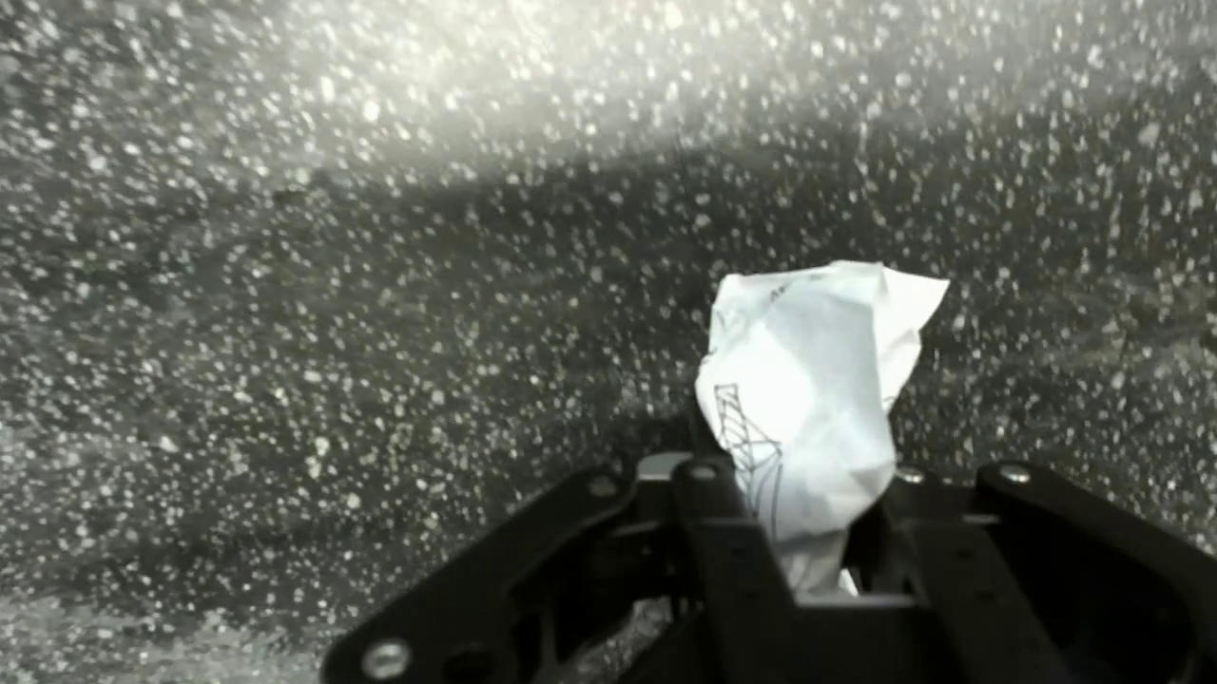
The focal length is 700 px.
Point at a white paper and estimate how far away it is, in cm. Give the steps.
Position in the image: (809, 362)
Opposite edges: (696, 384), (891, 440)
Apparent span = √((891 − 696)² + (440 − 384)²) = 203 px
Actual span ≈ 3.9 cm
Distance = focal length × actual span ÷ apparent span = 700 × 3.9 ÷ 203 = 13.4 cm
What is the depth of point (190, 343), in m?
0.172
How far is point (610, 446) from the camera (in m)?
0.178
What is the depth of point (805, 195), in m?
0.159
